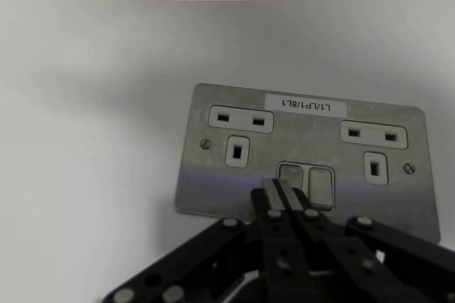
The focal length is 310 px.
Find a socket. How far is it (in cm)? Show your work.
Position in the image: (309, 144)
Endpoints: (183, 146), (432, 176)
Span in the image = √((432 - 183)² + (176 - 146)²) = 251 px
Real span ≈ 14.6 cm
Depth = focal length × real span / span in the image = 310 × 14.6 / 251 = 18.0 cm
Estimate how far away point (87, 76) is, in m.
0.206
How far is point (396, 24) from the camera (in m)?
0.222
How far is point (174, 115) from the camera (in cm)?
19.6
